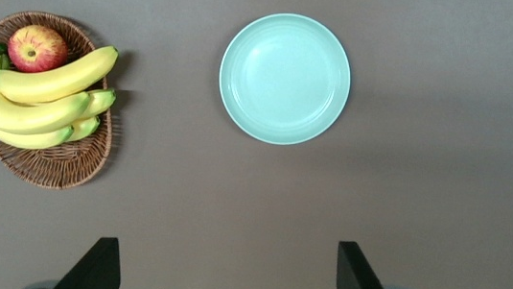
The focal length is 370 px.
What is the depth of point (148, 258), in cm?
66.3
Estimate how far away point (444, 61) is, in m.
0.582
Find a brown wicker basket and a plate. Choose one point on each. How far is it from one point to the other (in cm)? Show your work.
Brown wicker basket: pixel (67, 165), depth ≈ 62.0 cm
Plate: pixel (284, 71), depth ≈ 58.7 cm
Offset in the image plane ≈ 39.1 cm
Depth offset = 62.0 - 58.7 = 3.3 cm
Total distance = √(offset in the image plane² + depth offset²) = √(39.1² + 3.3²) = 39.2 cm
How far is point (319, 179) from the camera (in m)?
0.625
